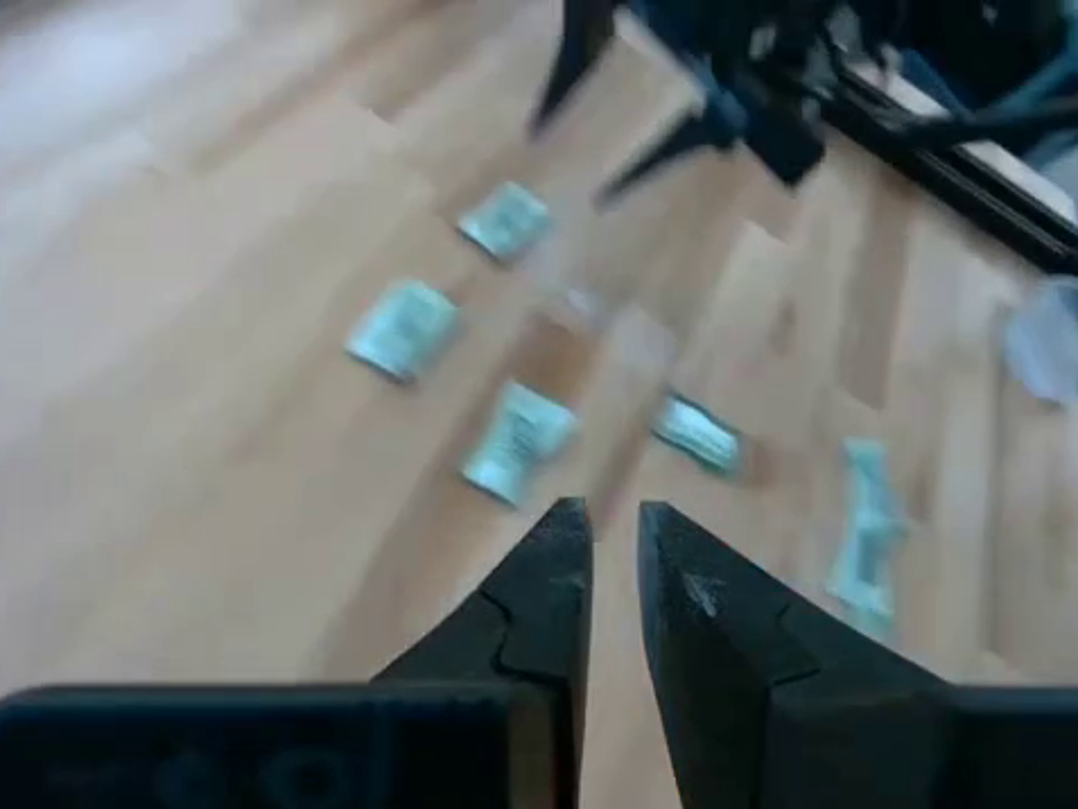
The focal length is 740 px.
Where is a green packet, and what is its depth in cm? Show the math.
Location: (532, 428)
Edge pixels: (490, 431), (546, 460)
Span in pixels = √((546 − 490)² + (460 − 431)²) = 63 px
Physical span ≈ 3.0 cm
Depth = focal length × physical span / span in pixels = 740 × 3.0 / 63 = 35.2 cm
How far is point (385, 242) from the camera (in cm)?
38.5
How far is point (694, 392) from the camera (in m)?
0.416
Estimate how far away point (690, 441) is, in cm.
39.1
